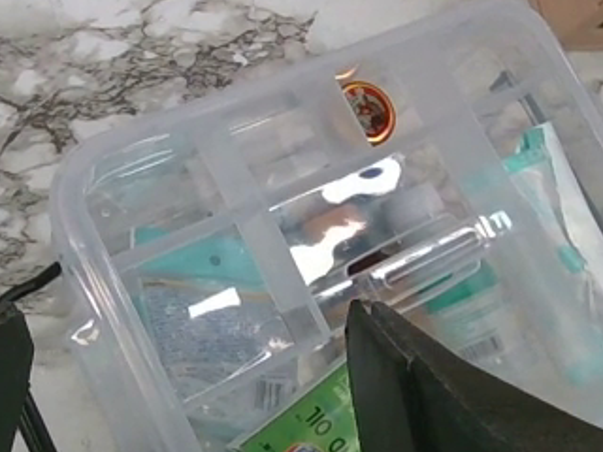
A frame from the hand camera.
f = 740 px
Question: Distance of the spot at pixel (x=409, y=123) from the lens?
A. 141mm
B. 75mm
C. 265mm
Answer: C. 265mm

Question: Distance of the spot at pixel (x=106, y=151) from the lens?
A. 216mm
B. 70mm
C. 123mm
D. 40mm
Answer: A. 216mm

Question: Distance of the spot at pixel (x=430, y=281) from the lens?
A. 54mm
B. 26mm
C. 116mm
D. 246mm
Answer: D. 246mm

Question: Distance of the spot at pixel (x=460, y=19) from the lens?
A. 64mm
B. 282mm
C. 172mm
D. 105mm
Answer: B. 282mm

